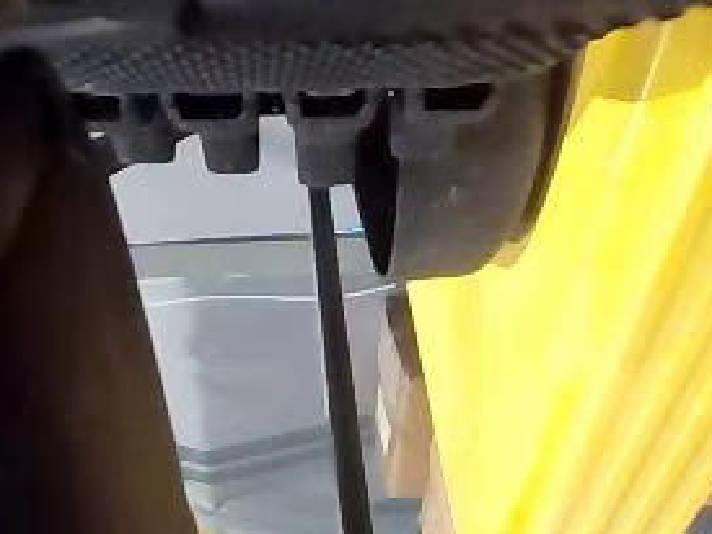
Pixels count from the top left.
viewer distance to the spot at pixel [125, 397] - 7.3 cm
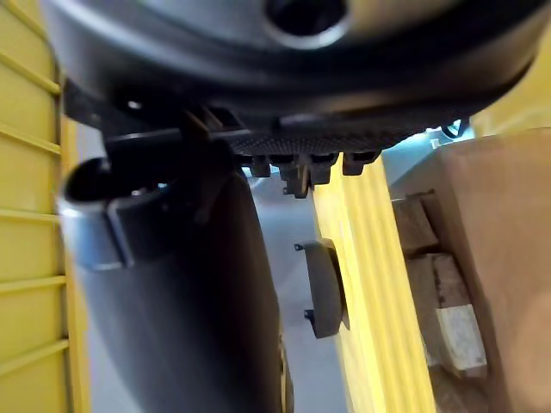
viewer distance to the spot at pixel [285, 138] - 6.7 cm
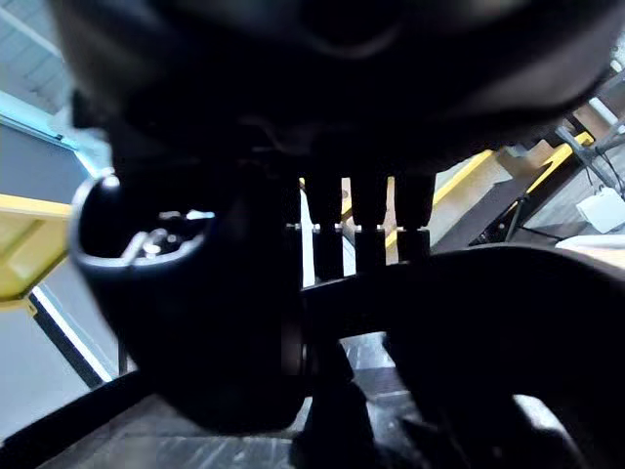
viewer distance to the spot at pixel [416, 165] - 6.7 cm
